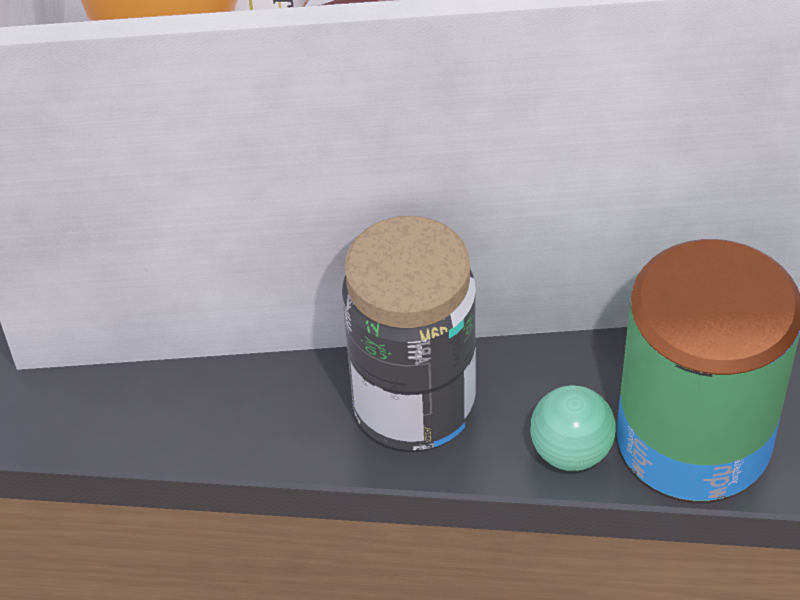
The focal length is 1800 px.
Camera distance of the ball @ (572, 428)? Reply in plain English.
It's roughly 82.5 centimeters from the lens.
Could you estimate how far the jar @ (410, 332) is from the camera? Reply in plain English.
78.8 centimeters, roughly.
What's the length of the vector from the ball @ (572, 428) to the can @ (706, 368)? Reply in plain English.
About 9.0 centimeters apart.
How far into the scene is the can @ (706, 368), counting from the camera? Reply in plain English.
The depth is 75.7 centimeters.
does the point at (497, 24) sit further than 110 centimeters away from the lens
no
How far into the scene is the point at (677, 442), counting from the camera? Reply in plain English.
It's roughly 80.3 centimeters from the lens.
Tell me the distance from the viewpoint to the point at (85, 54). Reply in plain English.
73.6 centimeters from the camera.
